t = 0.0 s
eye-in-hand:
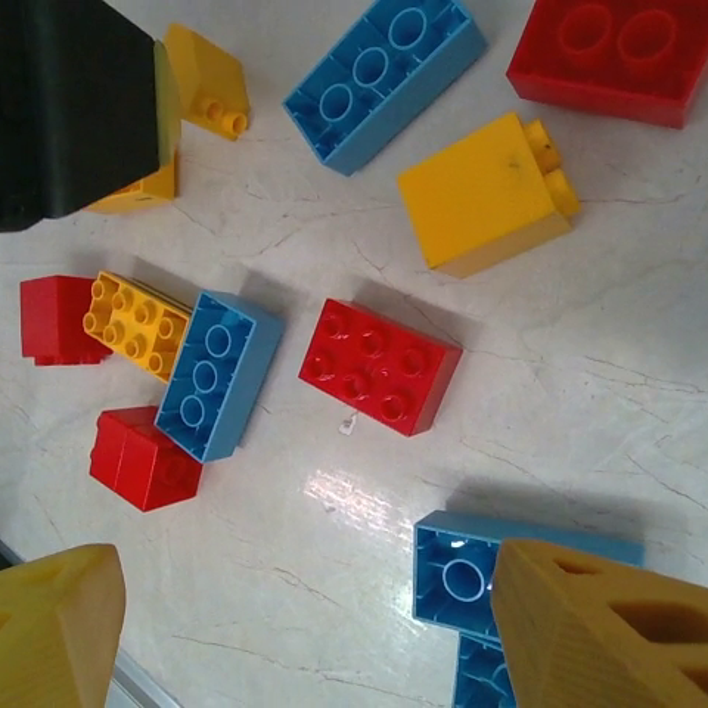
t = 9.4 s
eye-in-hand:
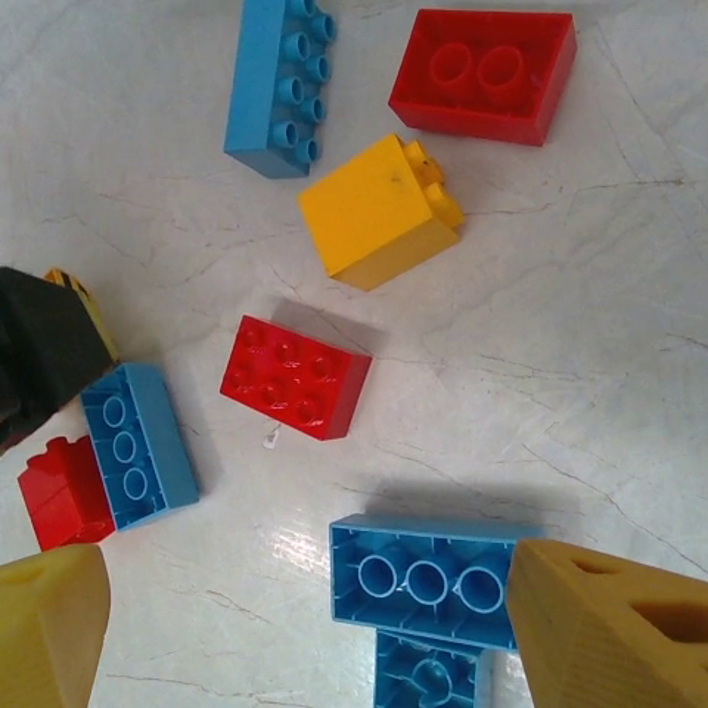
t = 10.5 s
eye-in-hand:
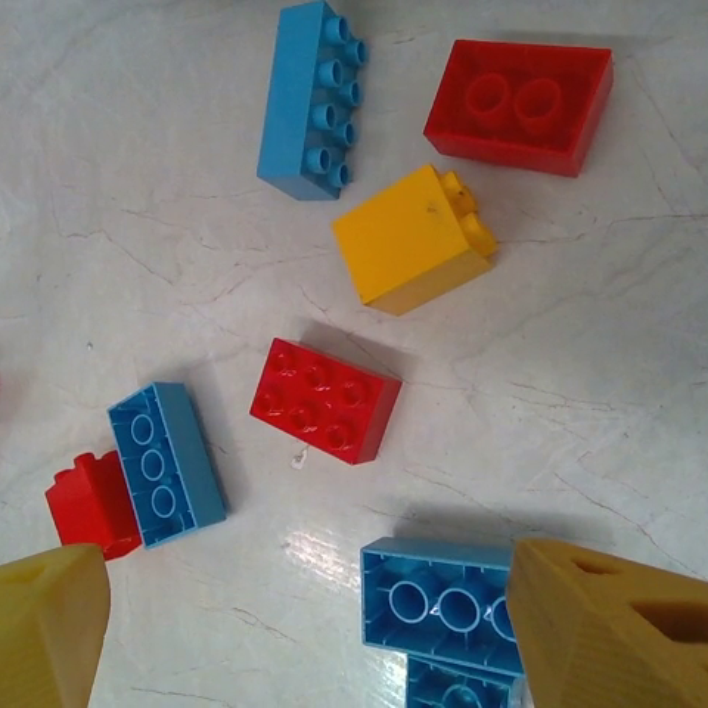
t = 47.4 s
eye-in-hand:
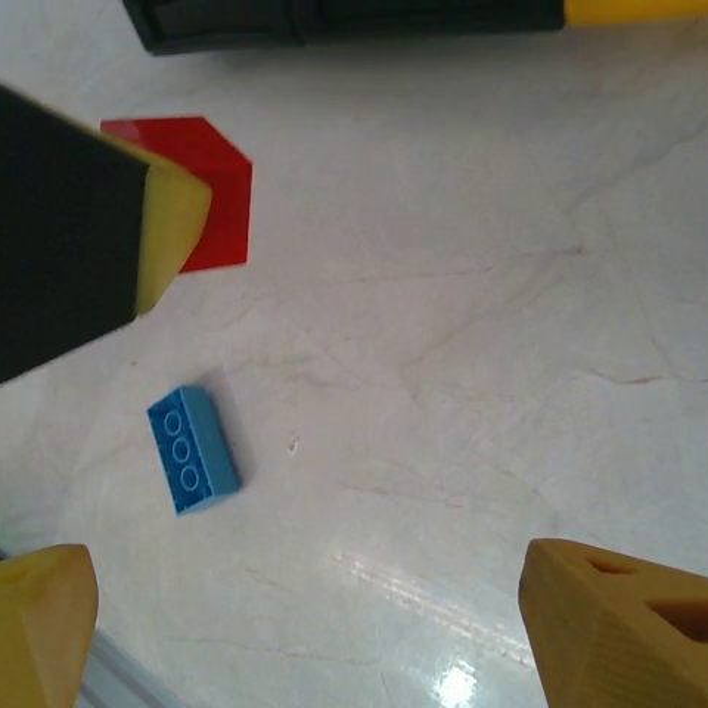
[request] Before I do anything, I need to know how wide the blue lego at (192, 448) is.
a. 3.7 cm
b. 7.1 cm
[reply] a. 3.7 cm
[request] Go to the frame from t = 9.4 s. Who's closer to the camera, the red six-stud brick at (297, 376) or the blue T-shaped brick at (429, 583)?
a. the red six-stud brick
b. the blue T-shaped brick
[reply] b. the blue T-shaped brick
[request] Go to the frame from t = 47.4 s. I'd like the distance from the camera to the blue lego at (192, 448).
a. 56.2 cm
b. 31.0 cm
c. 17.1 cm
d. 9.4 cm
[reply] b. 31.0 cm
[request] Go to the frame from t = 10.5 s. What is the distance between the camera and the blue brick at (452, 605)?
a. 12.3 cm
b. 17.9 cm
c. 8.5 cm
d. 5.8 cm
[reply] b. 17.9 cm
